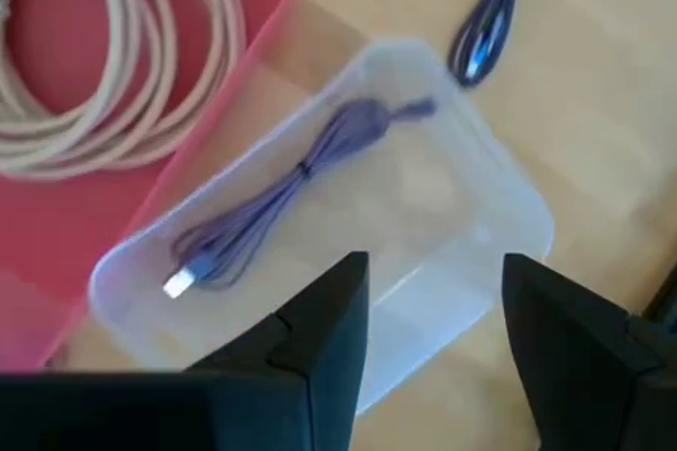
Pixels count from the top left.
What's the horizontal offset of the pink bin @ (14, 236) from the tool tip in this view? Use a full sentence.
The lateral move that lines the hand up with the pink bin is 23.7 cm to the left.
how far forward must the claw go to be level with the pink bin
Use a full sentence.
Ignoring sideways offset, the pink bin is ahead of the fingertips along the gripper's pointing direction by 16.3 cm.
